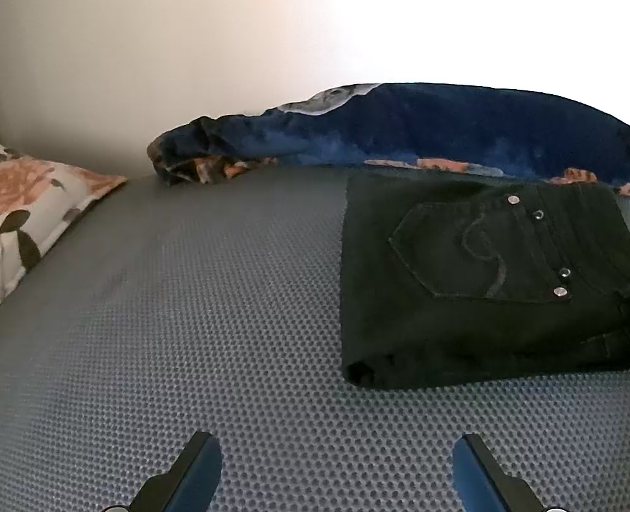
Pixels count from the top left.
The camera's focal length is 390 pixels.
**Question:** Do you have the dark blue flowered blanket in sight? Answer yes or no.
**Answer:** Yes

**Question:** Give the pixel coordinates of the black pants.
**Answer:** (498, 286)

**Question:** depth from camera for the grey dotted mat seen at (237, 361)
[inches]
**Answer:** 11 in

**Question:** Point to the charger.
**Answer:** I don't see the charger anywhere in the frame.

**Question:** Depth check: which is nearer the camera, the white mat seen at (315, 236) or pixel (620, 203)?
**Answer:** I can't answer that: there isn't a white mat in the photo.

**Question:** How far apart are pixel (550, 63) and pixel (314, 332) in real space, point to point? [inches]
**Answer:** 20 in

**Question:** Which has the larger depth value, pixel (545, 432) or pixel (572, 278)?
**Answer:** Pixel (572, 278)

